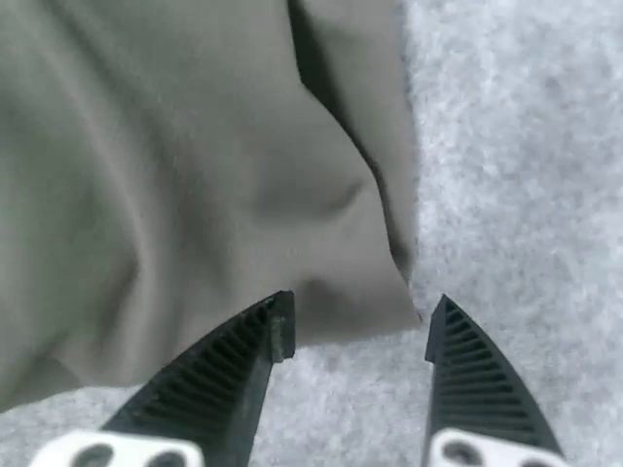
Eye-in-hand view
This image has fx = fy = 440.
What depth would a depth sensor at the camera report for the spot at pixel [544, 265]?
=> 6.0in.
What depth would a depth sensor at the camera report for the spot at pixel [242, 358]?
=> 4.0in.
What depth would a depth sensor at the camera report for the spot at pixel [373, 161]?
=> 5.3in.
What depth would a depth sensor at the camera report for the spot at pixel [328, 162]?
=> 5.3in.
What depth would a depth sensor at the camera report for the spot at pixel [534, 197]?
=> 5.7in.
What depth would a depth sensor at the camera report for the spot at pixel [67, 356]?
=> 5.4in.
